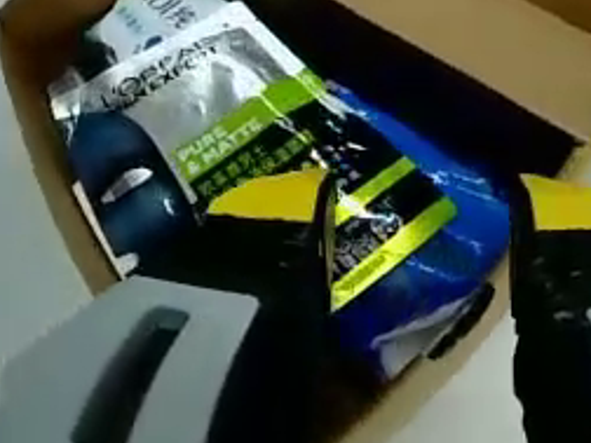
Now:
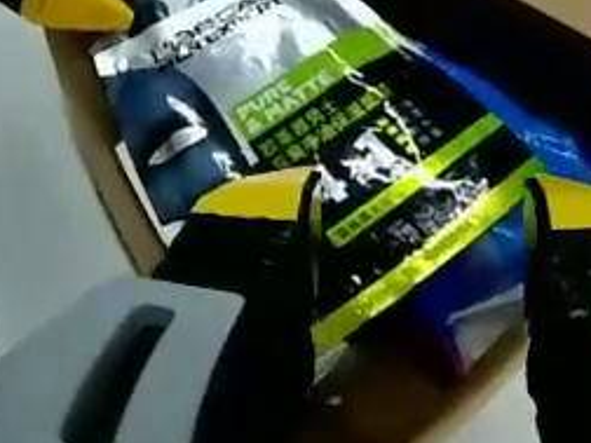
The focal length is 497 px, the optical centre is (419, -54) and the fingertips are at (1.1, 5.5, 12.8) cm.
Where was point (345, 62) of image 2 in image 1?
[275, 108]
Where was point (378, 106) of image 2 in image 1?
[303, 151]
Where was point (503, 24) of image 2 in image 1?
[417, 74]
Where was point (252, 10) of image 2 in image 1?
[191, 59]
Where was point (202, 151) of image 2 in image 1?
[149, 190]
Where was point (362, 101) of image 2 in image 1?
[288, 146]
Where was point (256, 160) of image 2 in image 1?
[196, 199]
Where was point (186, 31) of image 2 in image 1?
[132, 78]
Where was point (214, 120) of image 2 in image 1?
[158, 163]
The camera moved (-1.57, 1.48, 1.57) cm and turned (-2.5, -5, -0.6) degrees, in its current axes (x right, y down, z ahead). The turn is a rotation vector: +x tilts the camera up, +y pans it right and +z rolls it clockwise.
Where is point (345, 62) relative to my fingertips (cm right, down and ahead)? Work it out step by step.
Same point in image 1: (275, 108)
Lens distortion: too large to triangulate
Depth by eye: about 18.4 cm
Right of the camera = (x - centre x) * depth / focal length = (345 - 419) * 18.4 / 497 = -2.7 cm
Down from the camera = (y - centre y) * depth / focal length = (62 - (-54)) * 18.4 / 497 = 4.3 cm
Offset = (right, down, depth) - fingertips = (-2.7, 4.3, 18.4) - (1.1, 5.5, 12.8) = (-3.8, -1.2, 5.6) cm
Would the fingertips close on that exact spot? no
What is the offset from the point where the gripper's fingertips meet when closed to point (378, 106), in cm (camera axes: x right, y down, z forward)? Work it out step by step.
Same point in image 1: (303, 151)
Lens distortion: too large to triangulate
Depth by eye: about 16.7 cm
Right of the camera: about -1.4 cm
Down from the camera: about 5.6 cm
Offset = (right, down, depth) - fingertips = (-1.4, 5.6, 16.7) - (1.1, 5.5, 12.8) = (-2.5, 0.1, 3.9) cm
Would the fingertips close on that exact spot? no
